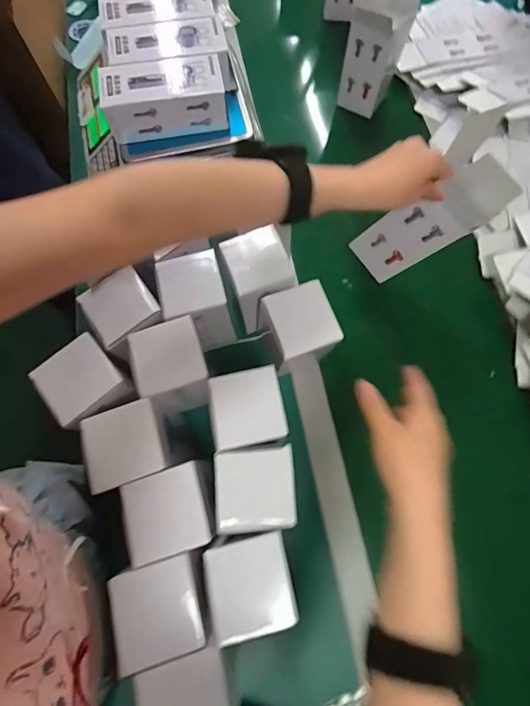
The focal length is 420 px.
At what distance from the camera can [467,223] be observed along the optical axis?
0.439 metres

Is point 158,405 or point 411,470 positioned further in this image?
point 158,405

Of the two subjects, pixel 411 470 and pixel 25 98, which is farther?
pixel 25 98

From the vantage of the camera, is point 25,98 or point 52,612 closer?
point 52,612

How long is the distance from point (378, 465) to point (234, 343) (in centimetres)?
33.3

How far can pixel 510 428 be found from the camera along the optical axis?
613mm

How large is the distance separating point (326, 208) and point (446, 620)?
306 millimetres

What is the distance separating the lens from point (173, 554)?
40.7cm

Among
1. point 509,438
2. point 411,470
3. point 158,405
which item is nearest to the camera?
point 411,470

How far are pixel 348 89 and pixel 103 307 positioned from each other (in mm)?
580

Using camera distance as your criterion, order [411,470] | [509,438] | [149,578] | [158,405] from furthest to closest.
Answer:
[509,438]
[158,405]
[149,578]
[411,470]

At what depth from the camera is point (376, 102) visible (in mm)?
685

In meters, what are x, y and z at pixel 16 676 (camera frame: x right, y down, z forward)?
(-0.120, 0.152, 0.227)

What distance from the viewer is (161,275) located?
0.473 meters

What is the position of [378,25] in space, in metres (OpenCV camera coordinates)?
(0.169, -0.495, 0.558)

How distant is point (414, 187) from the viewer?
1.234 feet

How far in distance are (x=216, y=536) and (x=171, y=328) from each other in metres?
0.207

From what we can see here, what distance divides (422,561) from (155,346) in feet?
1.004

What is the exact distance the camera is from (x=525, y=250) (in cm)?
61.4

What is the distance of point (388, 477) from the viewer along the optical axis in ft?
1.047

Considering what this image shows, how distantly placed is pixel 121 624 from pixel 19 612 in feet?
0.612

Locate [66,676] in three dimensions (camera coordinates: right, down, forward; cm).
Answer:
(-10.5, 16.7, 24.9)

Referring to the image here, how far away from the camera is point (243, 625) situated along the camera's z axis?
0.395m
